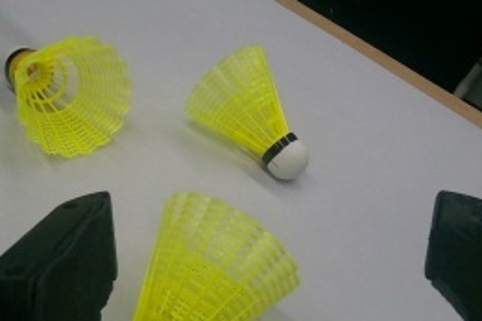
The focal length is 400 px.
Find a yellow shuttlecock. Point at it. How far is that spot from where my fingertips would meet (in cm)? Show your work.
Where the fingertips would meet: pixel (267, 209), depth ≈ 11.2 cm
Yellow shuttlecock: pixel (69, 78), depth ≈ 24.5 cm
Forward = object depth - fingertip depth = 24.5 - 11.2 = 13.3 cm
Right of the fingertips ≈ -11.1 cm
Down from the fingertips ≈ -7.3 cm
Distance = √(forward² + right² + down²) = √(13.3² + (-11.1)² + (-7.3)²) = 18.8 cm
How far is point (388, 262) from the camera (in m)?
0.237
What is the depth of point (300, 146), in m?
0.248
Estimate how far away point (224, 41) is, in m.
0.380
